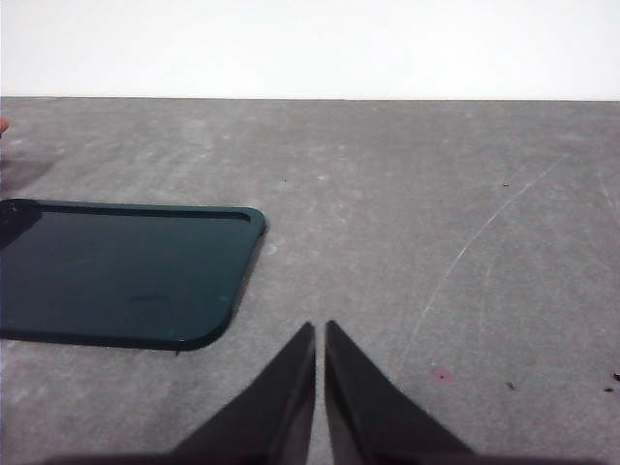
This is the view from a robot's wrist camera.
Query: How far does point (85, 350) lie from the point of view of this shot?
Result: 0.273 m
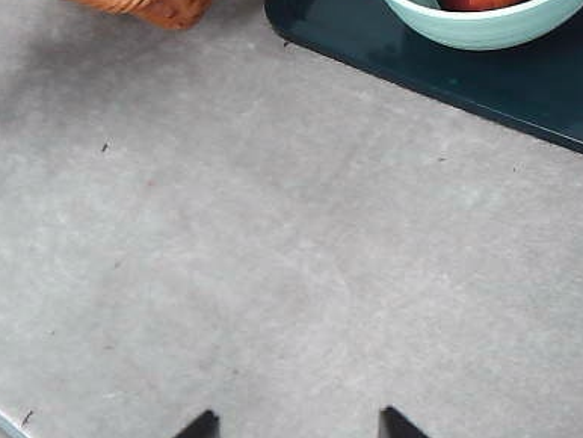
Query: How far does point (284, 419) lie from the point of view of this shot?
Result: 0.307 m
